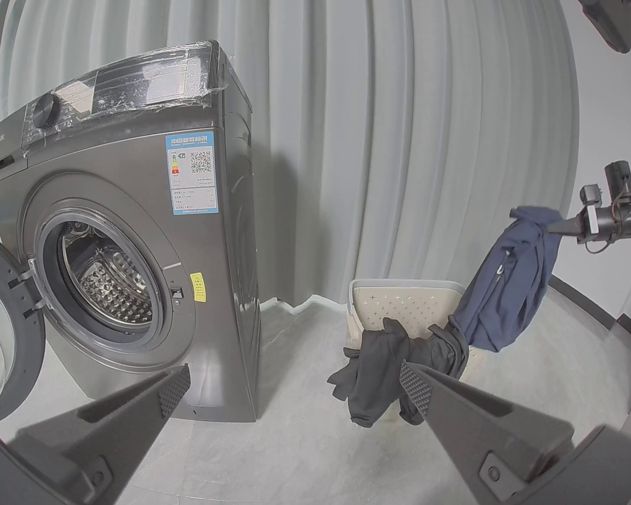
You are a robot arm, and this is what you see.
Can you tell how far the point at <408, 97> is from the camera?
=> roughly 767 mm
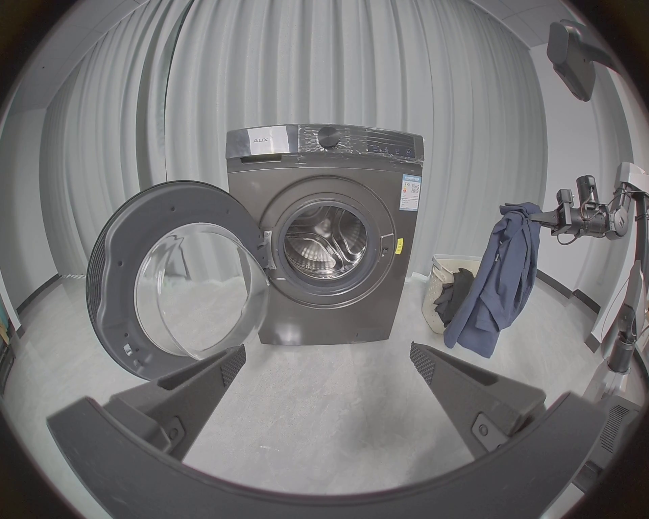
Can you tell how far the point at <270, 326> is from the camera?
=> roughly 684 mm
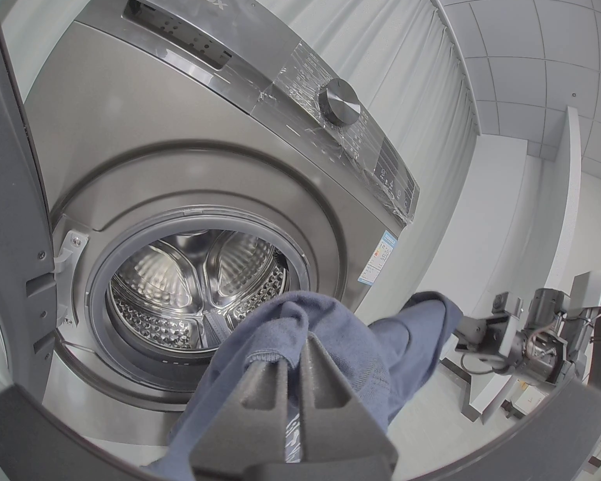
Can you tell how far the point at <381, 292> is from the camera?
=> roughly 1763 mm
